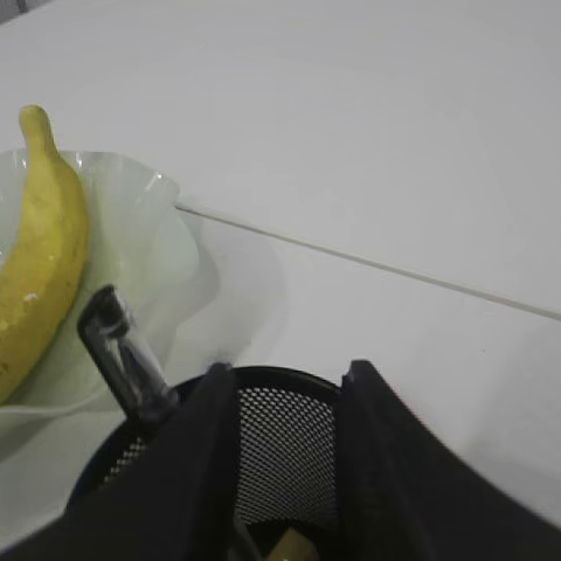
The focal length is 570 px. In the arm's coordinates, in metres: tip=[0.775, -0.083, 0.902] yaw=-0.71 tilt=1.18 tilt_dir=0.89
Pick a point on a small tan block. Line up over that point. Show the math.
Small tan block: pixel (296, 542)
Going straight down, the gripper lands at: (310, 551)
Gap right in the picture ≈ -0.005 m
Gap up in the picture ≈ 0.002 m
Picture right, in the arm's axes = (cos(yaw), sin(yaw)) = (cos(-0.71), sin(-0.71)) = (0.758, -0.652)
Picture up, in the arm's axes = (-sin(yaw), cos(yaw)) = (0.652, 0.758)
Move = gap right × picture right + gap up × picture up = -0.005 × (0.758, -0.652) + 0.002 × (0.652, 0.758) = (-0.002, 0.005) m
New position = tip + move = (0.775, -0.083) + (-0.002, 0.005) = (0.773, -0.078) m
Length of the move = √((-0.002)² + 0.005²) = 0.005 m
Already lined up (within 0.02 m)? 0.005 < 0.02, so yes
